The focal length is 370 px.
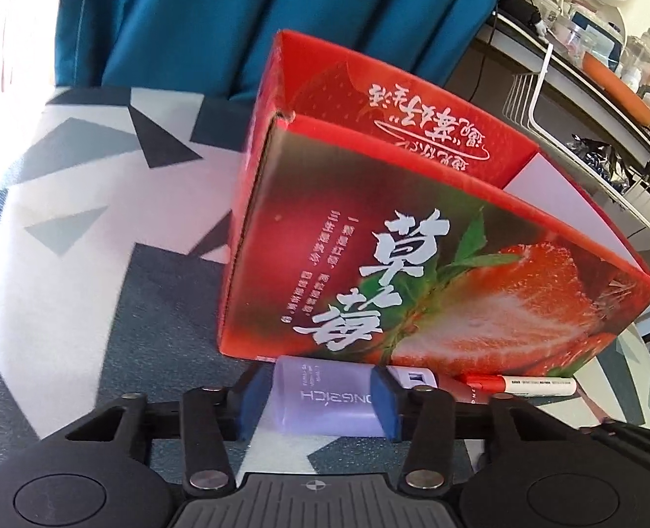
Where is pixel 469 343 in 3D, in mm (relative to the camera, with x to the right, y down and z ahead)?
(83, 45, 196)

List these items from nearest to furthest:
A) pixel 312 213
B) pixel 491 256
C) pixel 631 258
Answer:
pixel 312 213
pixel 491 256
pixel 631 258

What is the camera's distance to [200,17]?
12.16 inches

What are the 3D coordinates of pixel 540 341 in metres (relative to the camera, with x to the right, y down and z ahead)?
(0.142, 0.049, 0.208)

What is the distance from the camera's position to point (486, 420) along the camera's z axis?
8.6 centimetres

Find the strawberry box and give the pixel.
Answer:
[421, 272]

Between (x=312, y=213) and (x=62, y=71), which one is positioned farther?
(x=62, y=71)

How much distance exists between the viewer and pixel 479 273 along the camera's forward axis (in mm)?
155

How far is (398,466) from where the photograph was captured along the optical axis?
17.1cm

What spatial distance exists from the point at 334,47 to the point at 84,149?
0.775ft

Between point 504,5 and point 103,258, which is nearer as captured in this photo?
point 103,258

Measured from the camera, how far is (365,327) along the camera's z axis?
17.4cm

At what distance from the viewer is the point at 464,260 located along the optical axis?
0.149 metres

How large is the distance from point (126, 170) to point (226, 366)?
191mm

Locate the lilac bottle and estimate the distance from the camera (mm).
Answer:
(328, 403), 161 mm

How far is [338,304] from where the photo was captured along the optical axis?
0.161 meters

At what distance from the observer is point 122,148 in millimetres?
284

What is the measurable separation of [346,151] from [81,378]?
156mm

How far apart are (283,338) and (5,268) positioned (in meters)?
0.177
